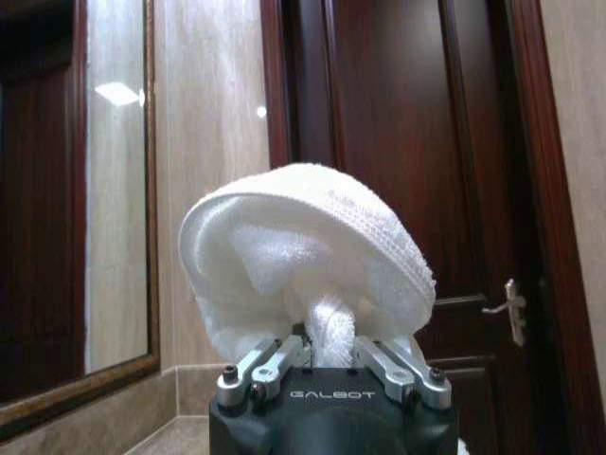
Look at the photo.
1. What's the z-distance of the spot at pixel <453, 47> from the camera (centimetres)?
101.7
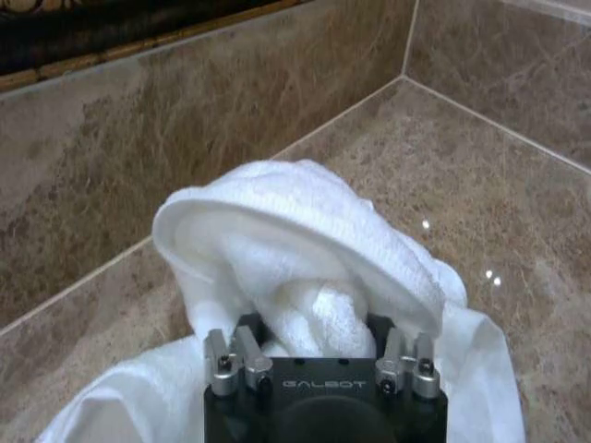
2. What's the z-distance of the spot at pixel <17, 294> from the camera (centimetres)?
22.2
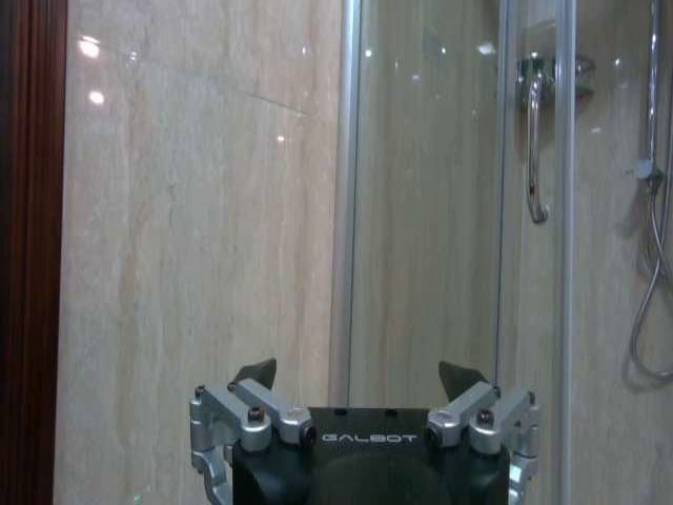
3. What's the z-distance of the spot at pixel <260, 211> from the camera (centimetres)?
70.4
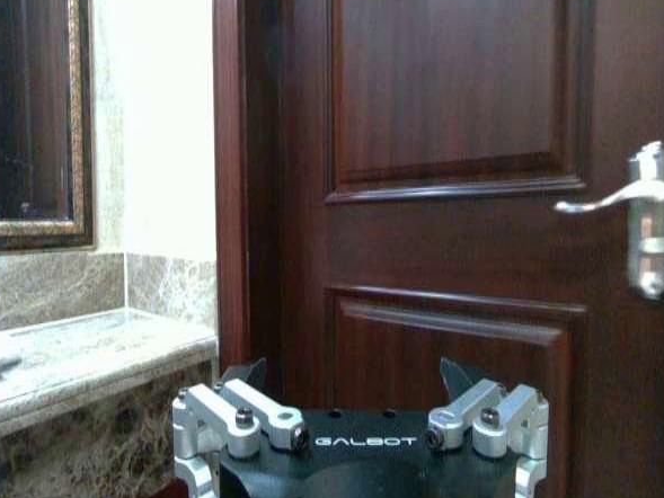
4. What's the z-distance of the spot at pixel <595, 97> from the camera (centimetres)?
49.9
